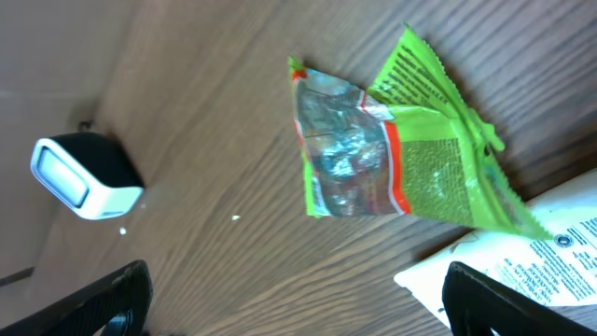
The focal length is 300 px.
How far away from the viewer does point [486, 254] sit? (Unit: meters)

0.19

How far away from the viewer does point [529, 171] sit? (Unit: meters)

0.19

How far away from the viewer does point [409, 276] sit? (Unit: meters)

0.23

